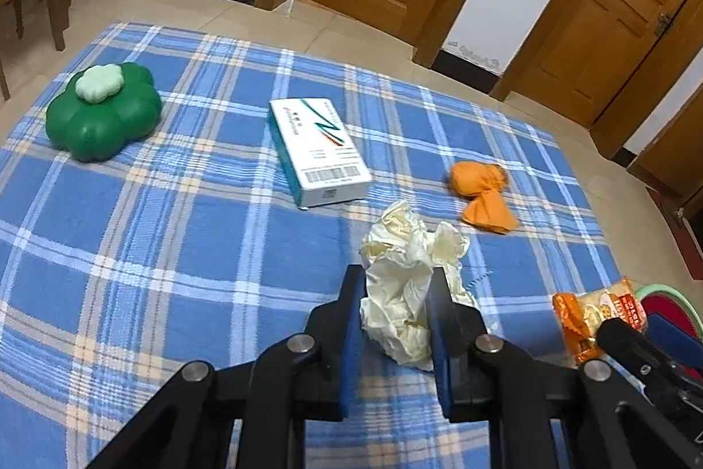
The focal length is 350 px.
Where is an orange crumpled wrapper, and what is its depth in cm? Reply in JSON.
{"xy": [483, 193], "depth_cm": 27.6}
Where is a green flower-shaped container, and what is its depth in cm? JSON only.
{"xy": [102, 115], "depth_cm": 16.5}
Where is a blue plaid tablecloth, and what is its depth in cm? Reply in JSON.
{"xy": [145, 264], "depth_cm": 15.0}
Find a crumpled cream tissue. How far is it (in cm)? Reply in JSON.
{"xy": [405, 264], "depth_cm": 10.9}
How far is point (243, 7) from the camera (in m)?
1.503
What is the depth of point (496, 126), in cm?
39.6
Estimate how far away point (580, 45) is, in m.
1.783
